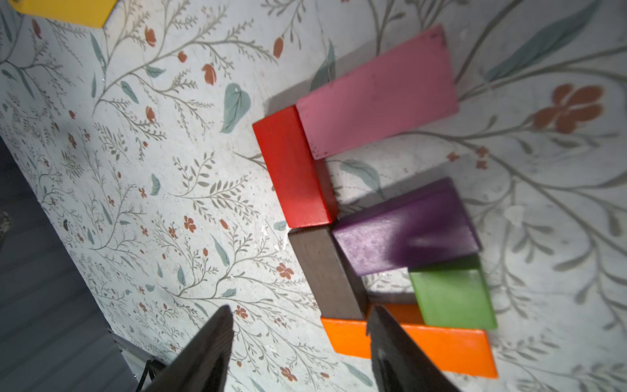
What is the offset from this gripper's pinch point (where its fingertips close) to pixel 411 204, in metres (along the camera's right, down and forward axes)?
(0.048, -0.045, 0.003)

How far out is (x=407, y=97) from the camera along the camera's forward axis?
8.3cm

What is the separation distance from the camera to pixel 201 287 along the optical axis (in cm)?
24.2

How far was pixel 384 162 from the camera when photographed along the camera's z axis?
11.1 centimetres

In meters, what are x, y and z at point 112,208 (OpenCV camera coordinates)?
(-0.242, 0.019, 0.277)

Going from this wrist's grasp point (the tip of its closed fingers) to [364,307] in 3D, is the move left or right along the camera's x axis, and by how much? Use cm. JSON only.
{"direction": "right", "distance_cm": 3.7}

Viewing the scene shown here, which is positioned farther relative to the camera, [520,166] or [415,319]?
[415,319]

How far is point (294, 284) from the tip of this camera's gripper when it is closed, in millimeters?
79

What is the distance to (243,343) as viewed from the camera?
243 millimetres

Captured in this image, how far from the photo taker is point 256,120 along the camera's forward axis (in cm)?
13.6

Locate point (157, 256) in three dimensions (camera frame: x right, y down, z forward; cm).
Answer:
(-17.7, 7.3, 26.6)

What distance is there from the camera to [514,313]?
0.11m

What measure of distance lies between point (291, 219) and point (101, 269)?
45.1cm

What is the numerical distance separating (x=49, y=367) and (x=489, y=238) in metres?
0.78

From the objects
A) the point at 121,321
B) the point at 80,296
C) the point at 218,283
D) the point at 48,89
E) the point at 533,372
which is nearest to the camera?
the point at 533,372

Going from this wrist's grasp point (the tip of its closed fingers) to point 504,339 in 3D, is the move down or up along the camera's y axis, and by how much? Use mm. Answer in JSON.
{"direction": "down", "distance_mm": 21}

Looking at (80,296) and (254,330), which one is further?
(80,296)

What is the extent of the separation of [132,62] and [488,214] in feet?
0.81

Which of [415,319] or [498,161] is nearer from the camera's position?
[498,161]

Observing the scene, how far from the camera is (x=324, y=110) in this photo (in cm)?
9.9

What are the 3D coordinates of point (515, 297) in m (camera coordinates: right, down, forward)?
(0.101, 0.047, 0.105)

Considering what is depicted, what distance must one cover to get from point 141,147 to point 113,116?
41 mm

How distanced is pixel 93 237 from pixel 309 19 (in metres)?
0.44

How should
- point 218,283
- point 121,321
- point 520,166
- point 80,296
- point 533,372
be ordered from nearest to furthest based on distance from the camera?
point 520,166, point 533,372, point 218,283, point 121,321, point 80,296

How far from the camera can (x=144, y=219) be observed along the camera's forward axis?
248 mm

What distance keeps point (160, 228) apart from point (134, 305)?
233mm

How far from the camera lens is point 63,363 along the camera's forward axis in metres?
0.47
